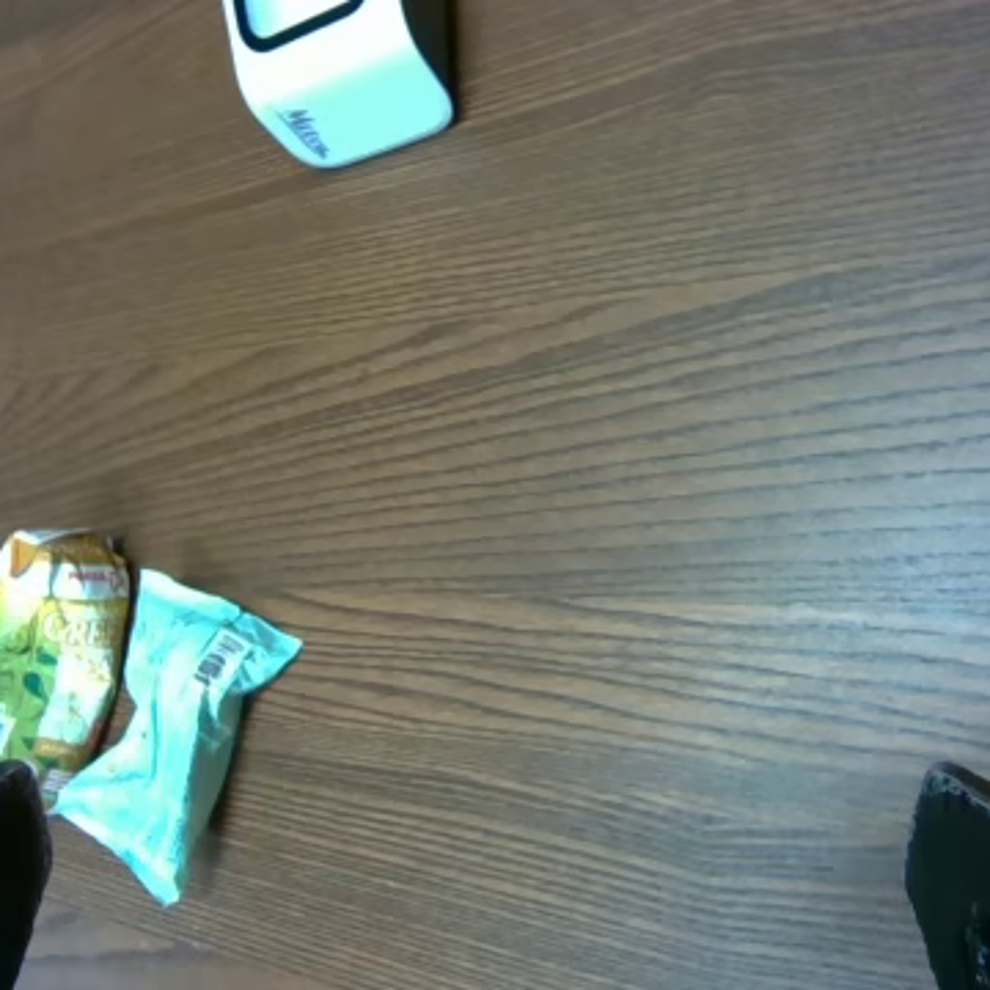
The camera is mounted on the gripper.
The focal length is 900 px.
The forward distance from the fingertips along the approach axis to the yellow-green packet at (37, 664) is 27 cm.
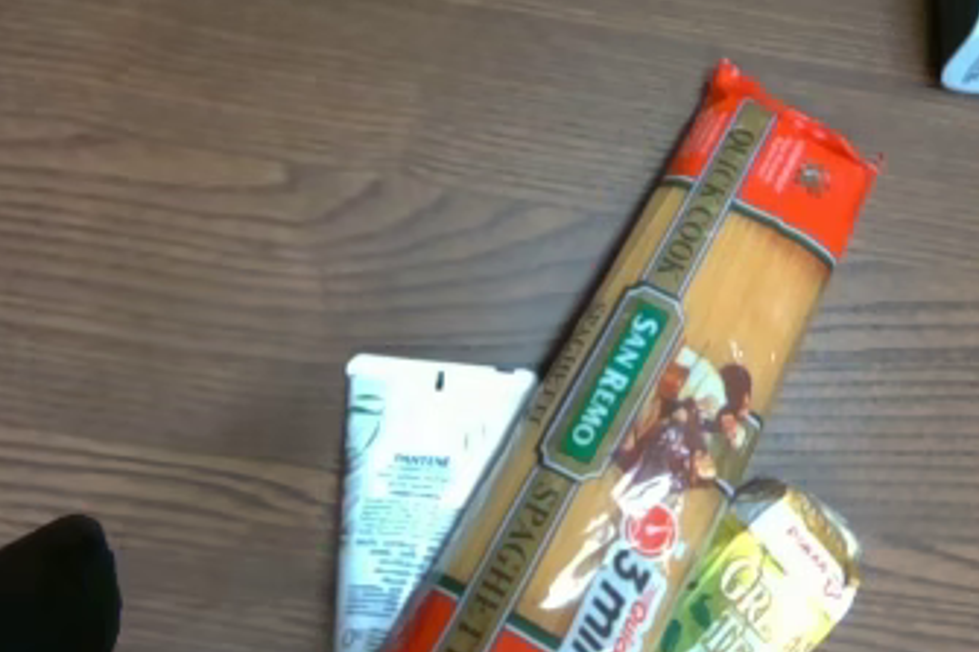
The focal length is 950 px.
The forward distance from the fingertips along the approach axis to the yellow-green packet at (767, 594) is 18 cm.
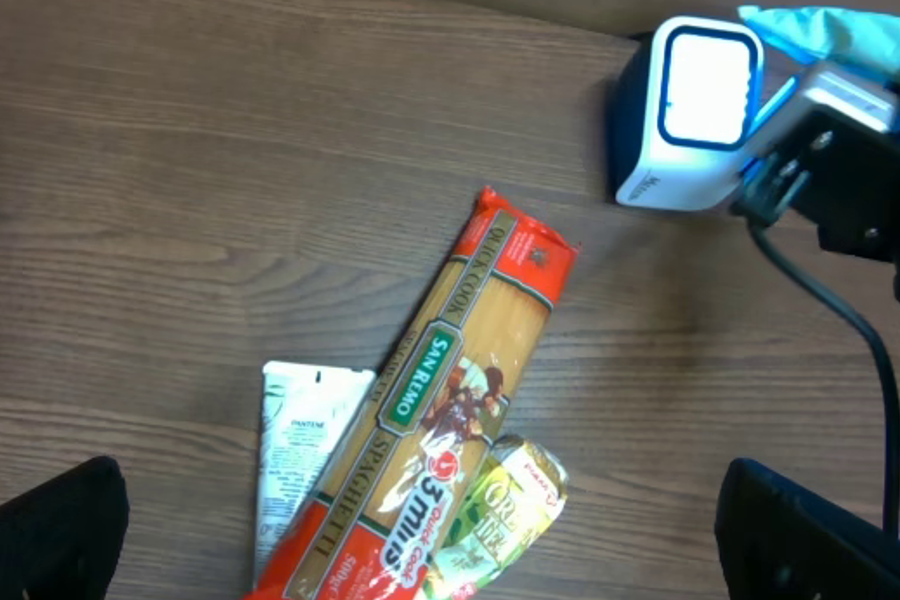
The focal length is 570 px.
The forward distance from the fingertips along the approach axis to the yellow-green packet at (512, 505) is 18 cm.
